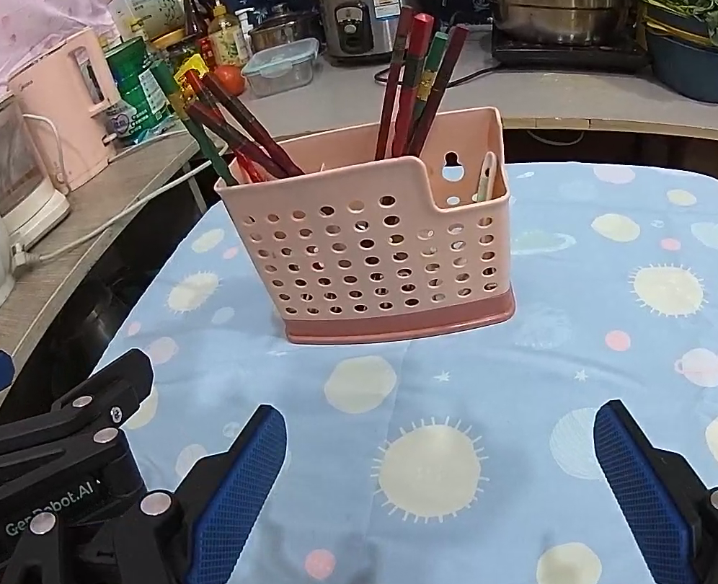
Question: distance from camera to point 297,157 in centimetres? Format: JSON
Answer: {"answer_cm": 31}

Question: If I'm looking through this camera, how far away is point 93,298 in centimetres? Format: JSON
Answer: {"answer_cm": 60}

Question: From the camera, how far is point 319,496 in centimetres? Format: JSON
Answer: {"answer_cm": 26}

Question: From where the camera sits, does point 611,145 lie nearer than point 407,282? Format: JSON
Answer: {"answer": false}

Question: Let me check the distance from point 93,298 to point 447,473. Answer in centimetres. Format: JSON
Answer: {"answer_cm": 59}

